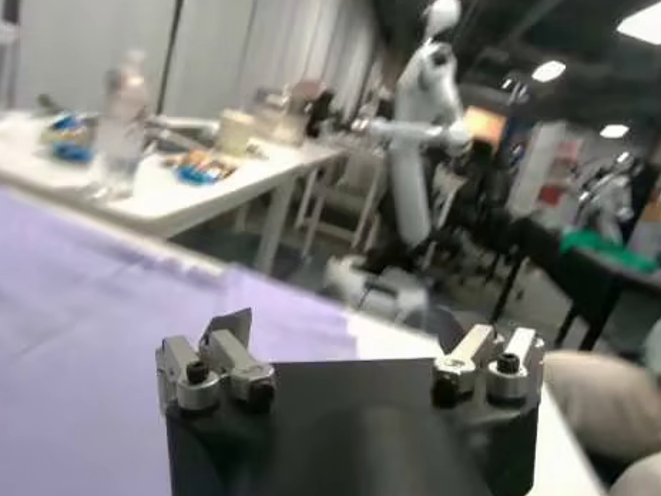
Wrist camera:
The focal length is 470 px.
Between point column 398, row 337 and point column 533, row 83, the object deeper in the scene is point column 533, row 83.
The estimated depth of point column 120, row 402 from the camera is 28.8 cm.
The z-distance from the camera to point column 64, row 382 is 29.2 cm.
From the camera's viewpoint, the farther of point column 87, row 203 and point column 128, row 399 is point column 87, row 203.
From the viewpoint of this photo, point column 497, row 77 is 464.2 cm away.
